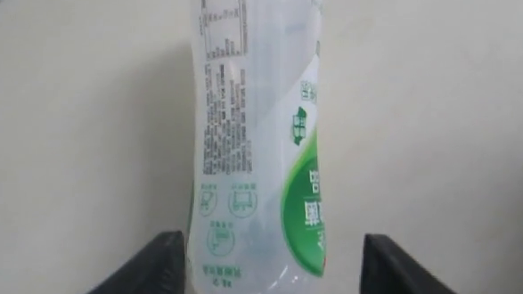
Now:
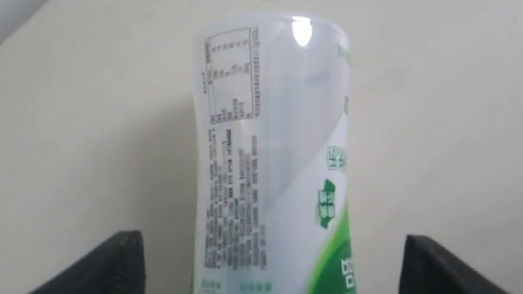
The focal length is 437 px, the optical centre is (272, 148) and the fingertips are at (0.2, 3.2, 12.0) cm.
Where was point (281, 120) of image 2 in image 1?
[265, 57]
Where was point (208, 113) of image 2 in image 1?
[205, 51]
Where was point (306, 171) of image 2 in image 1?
[283, 99]
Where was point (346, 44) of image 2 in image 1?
out of view
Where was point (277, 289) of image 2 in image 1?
[260, 188]
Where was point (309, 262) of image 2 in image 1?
[284, 170]
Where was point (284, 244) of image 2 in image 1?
[265, 155]
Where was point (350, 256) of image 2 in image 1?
[317, 169]
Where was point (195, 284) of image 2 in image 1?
[195, 187]
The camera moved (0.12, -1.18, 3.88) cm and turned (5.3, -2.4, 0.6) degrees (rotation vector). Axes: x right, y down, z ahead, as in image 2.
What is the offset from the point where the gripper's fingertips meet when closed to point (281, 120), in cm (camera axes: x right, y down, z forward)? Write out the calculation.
Same point in image 1: (265, 57)
Lens distortion: small
Without the rotation = (265, 57) rotated by (-5.3, 2.4, -0.6) degrees = (283, 98)
Parallax in y = 98 - 120 = -22 px
Pixels from centre = 98 - 148 = -50 px
Depth = (focal length * move down - pixels from centre * move ahead) / parallax = (437 * (-1.18) - (-50) * 3.88) / (-22) = (-515.66 - (-194)) / (-22) = -321.66 / (-22) = 14.6 cm
Right of the camera = (x - centre x) * depth / focal length = (281 - 272) * 14.6 / 437 = 0.3 cm
Down from the camera = (y - centre y) * depth / focal length = (120 - 148) * 14.6 / 437 = -0.9 cm
Offset = (right, down, depth) - fingertips = (0.3, -0.9, 14.6) - (0.2, 3.2, 12.0) = (0.1, -4.1, 2.6) cm
Between the fingers? no
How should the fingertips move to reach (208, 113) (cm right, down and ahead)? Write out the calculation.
Same point in image 1: (205, 51)
Lens distortion: small
Without the rotation = (205, 51) rotated by (-5.3, 2.4, -0.6) degrees = (224, 94)
Parallax in y = 94 - 113 = -19 px
Pixels from centre = 94 - 148 = -54 px
Depth = (focal length * move down - pixels from centre * move ahead) / parallax = (437 * (-1.18) - (-54) * 3.88) / (-19) = (-515.66 - (-209.52)) / (-19) = -306.14 / (-19) = 16.1 cm
Right of the camera = (x - centre x) * depth / focal length = (208 - 272) * 16.1 / 437 = -2.4 cm
Down from the camera = (y - centre y) * depth / focal length = (113 - 148) * 16.1 / 437 = -1.3 cm
Offset = (right, down, depth) - fingertips = (-2.4, -1.3, 16.1) - (0.2, 3.2, 12.0) = (-2.6, -4.5, 4.1) cm
Between the fingers? no
